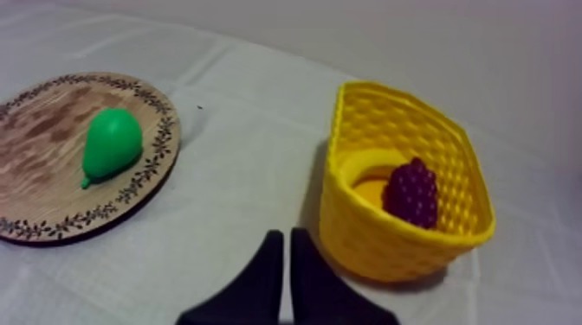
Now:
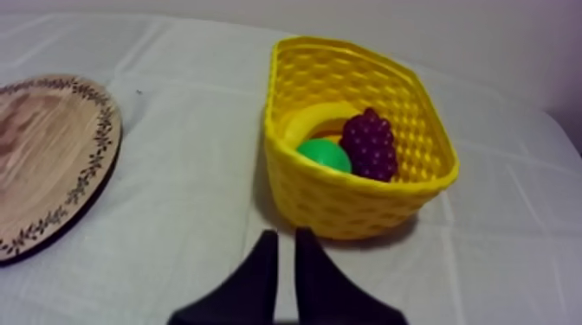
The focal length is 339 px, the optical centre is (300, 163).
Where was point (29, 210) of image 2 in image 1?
[77, 199]
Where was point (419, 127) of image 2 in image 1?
[462, 183]
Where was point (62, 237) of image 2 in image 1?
[107, 231]
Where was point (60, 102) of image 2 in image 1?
[120, 102]
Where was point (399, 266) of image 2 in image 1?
[425, 312]
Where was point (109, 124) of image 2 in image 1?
[169, 133]
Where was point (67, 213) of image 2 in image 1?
[116, 209]
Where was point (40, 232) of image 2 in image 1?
[86, 223]
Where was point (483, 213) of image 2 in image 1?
[509, 273]
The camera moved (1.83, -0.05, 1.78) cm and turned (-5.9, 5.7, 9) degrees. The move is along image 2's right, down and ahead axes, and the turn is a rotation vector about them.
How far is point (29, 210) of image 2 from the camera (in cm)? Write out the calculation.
In image 1: (77, 199)
Lens distortion: too large to triangulate
Depth ≈ 25.0 cm
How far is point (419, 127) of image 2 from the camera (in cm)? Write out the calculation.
In image 1: (462, 183)
Lens distortion: too large to triangulate
Depth ≈ 36.0 cm
